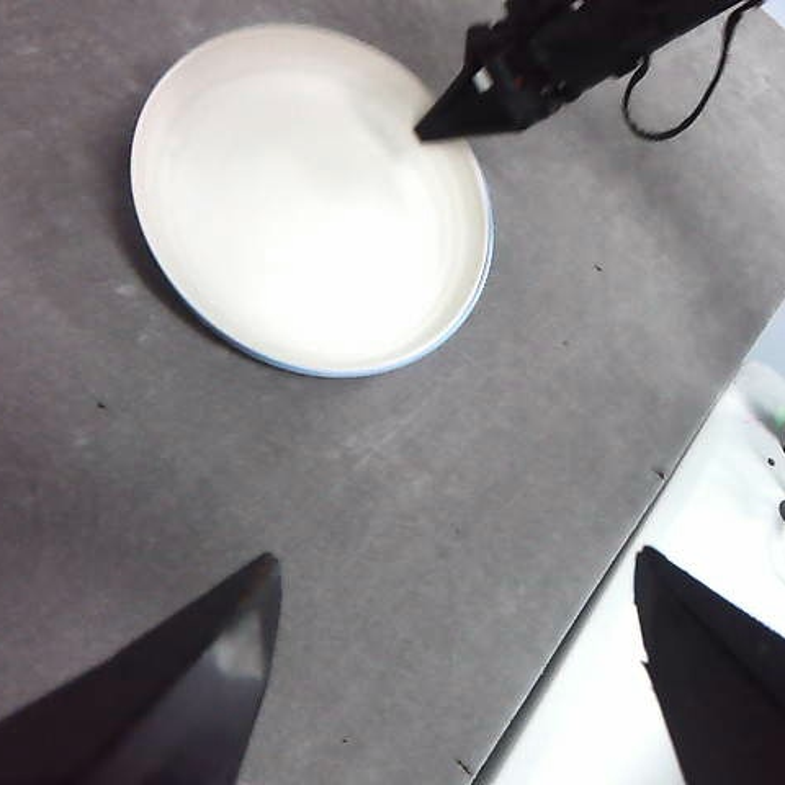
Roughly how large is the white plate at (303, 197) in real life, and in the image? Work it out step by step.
Actual size ~ 23.5 cm
Edges: (197, 48), (422, 356)
Size in the image = sqrt((422 - 197)**2 + (356 - 48)**2) = 381 px
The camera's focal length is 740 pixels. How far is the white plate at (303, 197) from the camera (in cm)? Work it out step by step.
Depth = focal length * actual size / size in the image = 740 * 23.5 / 381 = 45.6 cm
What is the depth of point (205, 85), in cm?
45.5
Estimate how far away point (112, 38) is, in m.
0.475
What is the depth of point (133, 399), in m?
0.373
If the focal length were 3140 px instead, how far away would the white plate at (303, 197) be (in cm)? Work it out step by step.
Depth = focal length * actual size / size in the image = 3140 * 23.5 / 381 = 193.7 cm
